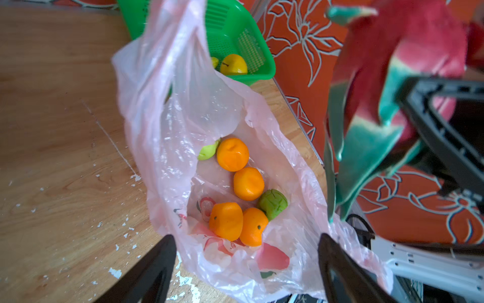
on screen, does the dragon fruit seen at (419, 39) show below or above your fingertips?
Above
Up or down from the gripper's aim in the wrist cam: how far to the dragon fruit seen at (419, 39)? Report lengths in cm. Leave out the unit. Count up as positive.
+9.6
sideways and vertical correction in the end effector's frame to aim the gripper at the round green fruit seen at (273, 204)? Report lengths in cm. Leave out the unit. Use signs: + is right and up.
[+6.8, -20.2]
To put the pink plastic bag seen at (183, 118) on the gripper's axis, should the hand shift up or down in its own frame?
up
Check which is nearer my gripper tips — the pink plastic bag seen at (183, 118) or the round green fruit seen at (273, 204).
pink plastic bag
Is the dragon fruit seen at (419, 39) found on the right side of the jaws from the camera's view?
Yes
